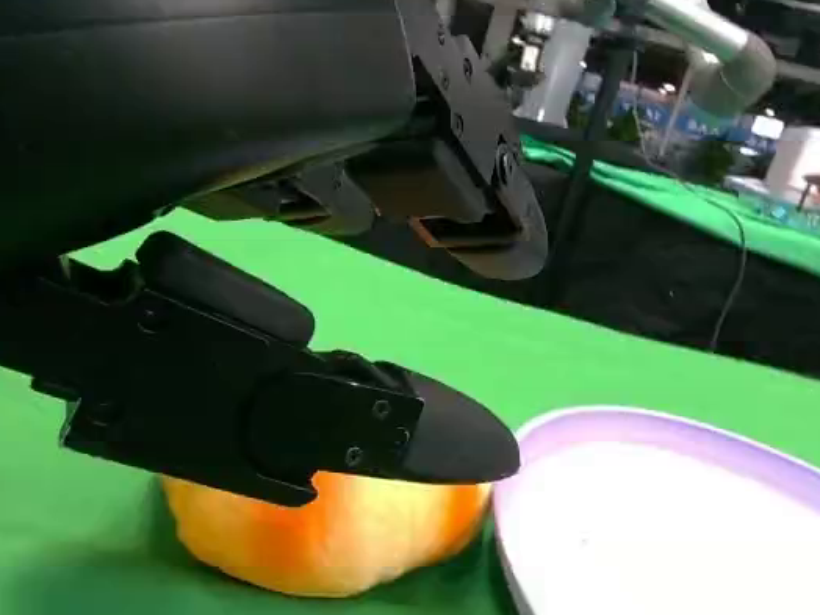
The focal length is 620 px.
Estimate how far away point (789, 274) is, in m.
0.770
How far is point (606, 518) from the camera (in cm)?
22.7
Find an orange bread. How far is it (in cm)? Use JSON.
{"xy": [329, 528], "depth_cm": 15.1}
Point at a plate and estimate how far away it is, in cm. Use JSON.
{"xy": [731, 456], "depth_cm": 27.4}
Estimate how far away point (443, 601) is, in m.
0.172
